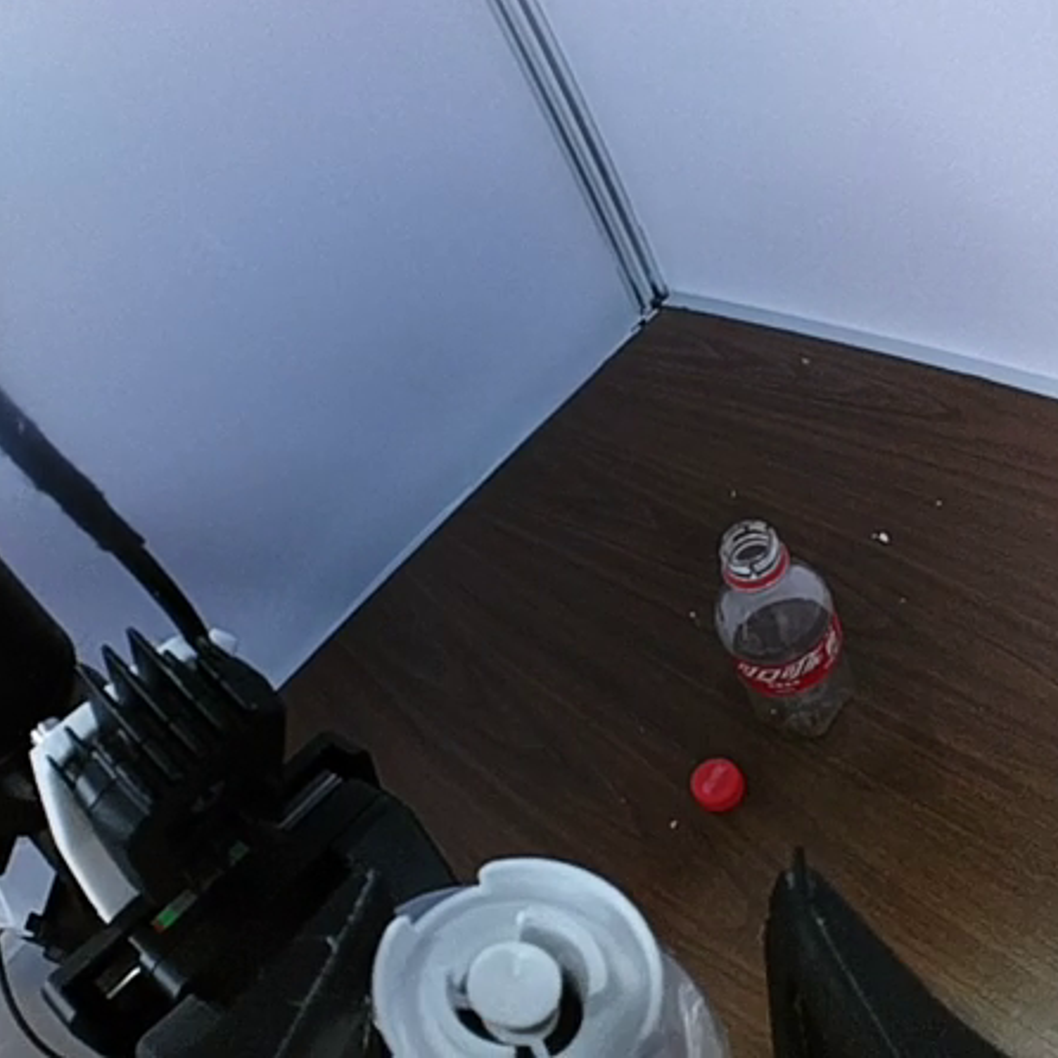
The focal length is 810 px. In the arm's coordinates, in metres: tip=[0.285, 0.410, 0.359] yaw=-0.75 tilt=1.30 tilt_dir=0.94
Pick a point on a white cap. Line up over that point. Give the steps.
White cap: at (511, 976)
Going straight down, the gripper lands at: (582, 914)
Gap right in the picture ≈ -0.001 m
Gap up in the picture ≈ -0.012 m
Picture right, in the arm's axes = (cos(yaw), sin(yaw)) = (cos(-0.75), sin(-0.75)) = (0.732, -0.682)
Picture up, in the arm's axes = (-sin(yaw), cos(yaw)) = (0.682, 0.732)
Move = gap right · picture right + gap up · picture up = -0.001 · (0.732, -0.682) + (-0.012) · (0.682, 0.732) = (-0.009, -0.008) m
Goal = tip + move = (0.285, 0.410) + (-0.009, -0.008) = (0.276, 0.402) m
Distance to move = √((-0.009)² + (-0.008)²) = 0.012 m
Lined up before the move (within 0.02 m)? 0.012 < 0.02, so yes
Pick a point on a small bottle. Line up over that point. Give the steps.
Small bottle: at (781, 644)
Going straight down, the gripper lands at: (582, 914)
Gap right in the picture ≈ 0.008 m
Gap up in the picture ≈ 0.206 m
Picture right, in the arm's axes = (cos(yaw), sin(yaw)) = (cos(-0.75), sin(-0.75)) = (0.732, -0.682)
Picture up, in the arm's axes = (-sin(yaw), cos(yaw)) = (0.682, 0.732)
Move = gap right · picture right + gap up · picture up = 0.008 · (0.732, -0.682) + 0.206 · (0.682, 0.732) = (0.146, 0.145) m
Goal = tip + move = (0.285, 0.410) + (0.146, 0.145) = (0.431, 0.555) m
Distance to move = √(0.146² + 0.145²) = 0.206 m
Lined up before the move (within 0.02 m)? 0.206 ≥ 0.02, so no
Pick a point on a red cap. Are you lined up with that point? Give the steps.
Red cap: at (717, 786)
Going straight down, the gripper lands at: (582, 914)
Gap right in the picture ≈ -0.054 m, ignoring height (the point only appears right of the landing spot because of the viewpoint)
Gap up in the picture ≈ 0.184 m
Picture right, in the arm's axes = (cos(yaw), sin(yaw)) = (cos(-0.75), sin(-0.75)) = (0.732, -0.682)
Picture up, in the arm's axes = (-sin(yaw), cos(yaw)) = (0.682, 0.732)
Move = gap right · picture right + gap up · picture up = -0.054 · (0.732, -0.682) + 0.184 · (0.682, 0.732) = (0.086, 0.172) m
Goal = tip + move = (0.285, 0.410) + (0.086, 0.172) = (0.371, 0.582) m
Distance to move = √(0.086² + 0.172²) = 0.192 m
Lined up (within 0.02 m)? 0.192 ≥ 0.02, so no
